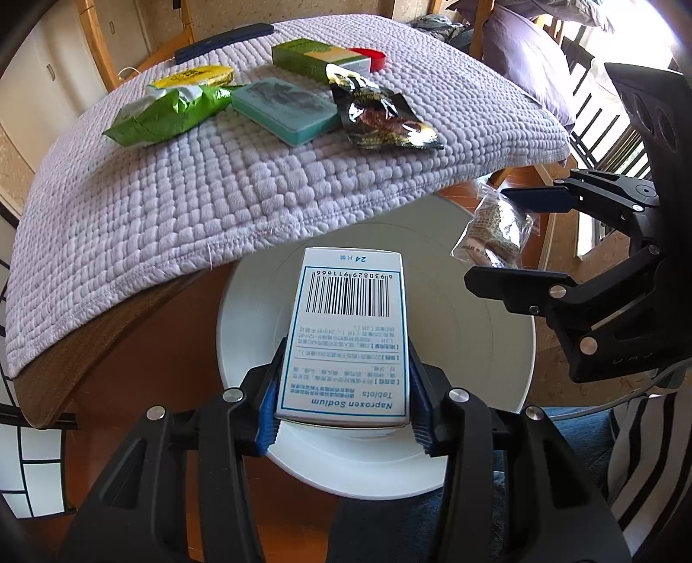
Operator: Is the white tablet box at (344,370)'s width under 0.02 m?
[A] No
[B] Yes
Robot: [A]
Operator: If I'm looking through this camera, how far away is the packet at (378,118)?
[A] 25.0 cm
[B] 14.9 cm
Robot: [B]
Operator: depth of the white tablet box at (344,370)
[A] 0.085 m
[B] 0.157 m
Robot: [A]
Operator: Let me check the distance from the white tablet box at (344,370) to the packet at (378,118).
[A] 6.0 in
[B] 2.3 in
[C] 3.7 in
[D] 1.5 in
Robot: [A]
